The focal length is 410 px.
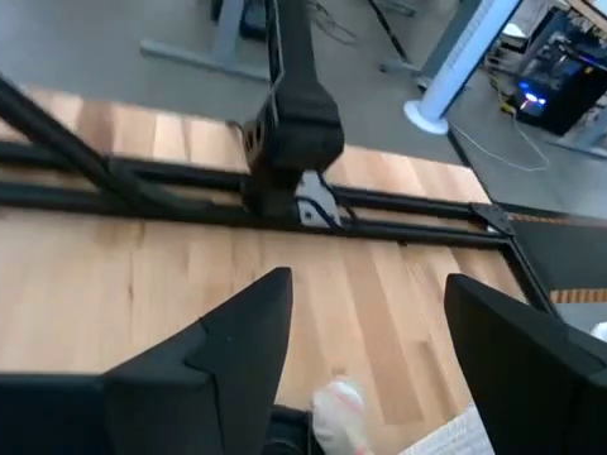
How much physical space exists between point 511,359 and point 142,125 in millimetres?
540

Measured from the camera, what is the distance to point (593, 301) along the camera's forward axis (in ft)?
5.519

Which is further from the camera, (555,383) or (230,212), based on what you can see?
(230,212)

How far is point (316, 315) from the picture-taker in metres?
0.436

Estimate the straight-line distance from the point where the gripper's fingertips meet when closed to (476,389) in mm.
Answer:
35

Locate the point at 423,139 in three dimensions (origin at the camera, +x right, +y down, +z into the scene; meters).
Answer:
(0.628, -0.461, 2.113)

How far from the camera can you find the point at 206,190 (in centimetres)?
48.9

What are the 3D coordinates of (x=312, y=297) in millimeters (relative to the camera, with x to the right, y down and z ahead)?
(11, 77, 448)

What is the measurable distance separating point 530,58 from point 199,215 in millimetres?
3150

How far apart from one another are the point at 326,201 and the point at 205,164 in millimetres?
157

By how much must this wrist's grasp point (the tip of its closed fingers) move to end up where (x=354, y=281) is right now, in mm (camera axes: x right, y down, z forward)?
(45, 45, 374)

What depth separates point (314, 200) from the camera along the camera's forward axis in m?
0.488

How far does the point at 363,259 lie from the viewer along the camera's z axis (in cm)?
50.8

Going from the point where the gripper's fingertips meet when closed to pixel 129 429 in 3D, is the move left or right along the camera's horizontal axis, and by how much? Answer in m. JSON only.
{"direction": "left", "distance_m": 0.033}

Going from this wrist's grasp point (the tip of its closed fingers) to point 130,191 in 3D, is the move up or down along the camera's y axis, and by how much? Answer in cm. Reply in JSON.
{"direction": "up", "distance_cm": 5.5}

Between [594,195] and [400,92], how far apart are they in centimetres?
131.7

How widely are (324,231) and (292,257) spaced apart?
57 mm

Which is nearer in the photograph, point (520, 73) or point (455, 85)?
point (455, 85)

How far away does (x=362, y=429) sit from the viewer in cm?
27.6

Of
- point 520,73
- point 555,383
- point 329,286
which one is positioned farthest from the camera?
point 520,73

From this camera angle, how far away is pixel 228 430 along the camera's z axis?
6.7cm

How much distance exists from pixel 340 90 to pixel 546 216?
49.03 inches

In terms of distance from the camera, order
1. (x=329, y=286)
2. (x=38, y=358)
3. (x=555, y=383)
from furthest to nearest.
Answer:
(x=329, y=286) > (x=38, y=358) > (x=555, y=383)

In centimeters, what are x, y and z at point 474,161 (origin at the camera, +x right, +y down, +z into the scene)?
(91.5, -35.4, 213.2)

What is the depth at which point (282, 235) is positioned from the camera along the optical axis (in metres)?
0.493

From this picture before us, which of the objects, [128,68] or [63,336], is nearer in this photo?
[63,336]

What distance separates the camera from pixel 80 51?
170.4 centimetres
